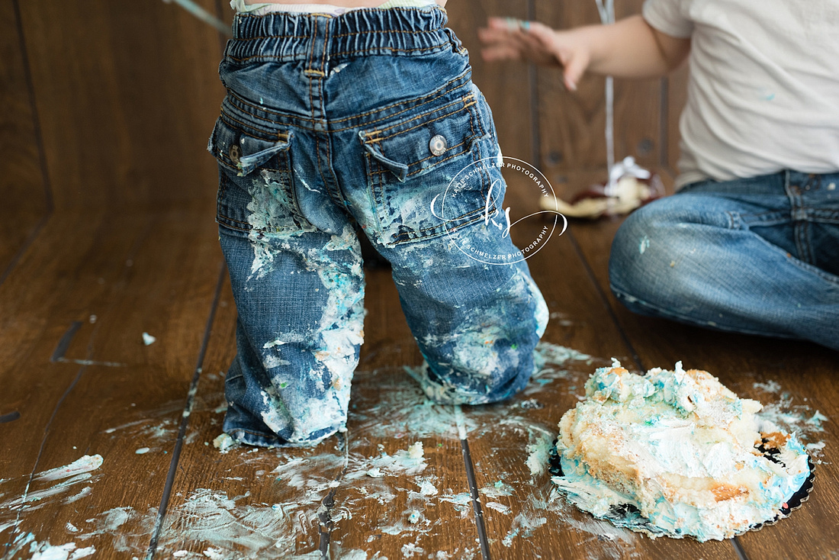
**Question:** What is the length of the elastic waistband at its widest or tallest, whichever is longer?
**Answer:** About 17.7 centimetres.

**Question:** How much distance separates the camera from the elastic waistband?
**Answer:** About 94.1 centimetres.

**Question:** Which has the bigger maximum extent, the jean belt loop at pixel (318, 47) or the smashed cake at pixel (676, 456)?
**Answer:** The smashed cake.

